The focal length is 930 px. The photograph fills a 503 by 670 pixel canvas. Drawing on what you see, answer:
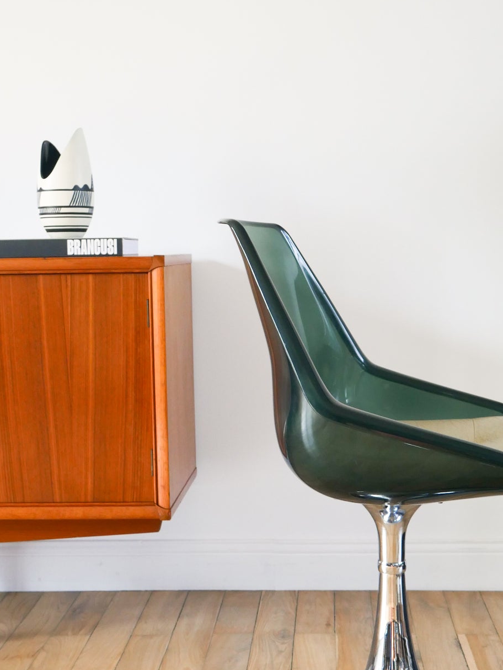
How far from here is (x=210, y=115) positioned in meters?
2.29

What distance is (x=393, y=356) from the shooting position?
230cm

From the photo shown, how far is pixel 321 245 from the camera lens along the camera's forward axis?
2.29 m

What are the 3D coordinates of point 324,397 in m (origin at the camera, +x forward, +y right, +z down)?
(1.36, 0.11, 0.09)

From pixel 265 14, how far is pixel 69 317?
0.91 metres

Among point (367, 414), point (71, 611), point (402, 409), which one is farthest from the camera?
point (71, 611)

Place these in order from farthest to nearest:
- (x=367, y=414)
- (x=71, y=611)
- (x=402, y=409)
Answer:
(x=71, y=611), (x=402, y=409), (x=367, y=414)

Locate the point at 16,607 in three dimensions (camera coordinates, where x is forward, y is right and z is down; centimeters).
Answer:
(226, -57, 66)

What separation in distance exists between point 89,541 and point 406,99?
135cm

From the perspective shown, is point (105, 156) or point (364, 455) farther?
point (105, 156)

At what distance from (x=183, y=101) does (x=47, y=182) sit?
1.58 feet

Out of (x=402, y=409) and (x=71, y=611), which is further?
(x=71, y=611)

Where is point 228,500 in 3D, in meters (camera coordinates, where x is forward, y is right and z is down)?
(2.36, -0.06, 0.42)

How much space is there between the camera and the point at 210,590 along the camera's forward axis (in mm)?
2341

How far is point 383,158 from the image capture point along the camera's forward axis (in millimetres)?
2263

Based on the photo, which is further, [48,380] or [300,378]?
[48,380]

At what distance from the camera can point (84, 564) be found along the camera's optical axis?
2.37 meters

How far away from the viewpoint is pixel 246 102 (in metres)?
2.28

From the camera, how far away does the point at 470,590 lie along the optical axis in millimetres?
2303

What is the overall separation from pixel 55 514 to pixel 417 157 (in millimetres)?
1180

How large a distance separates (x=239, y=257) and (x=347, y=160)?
0.35 meters

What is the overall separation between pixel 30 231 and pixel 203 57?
0.60 m

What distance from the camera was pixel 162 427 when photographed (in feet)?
6.15
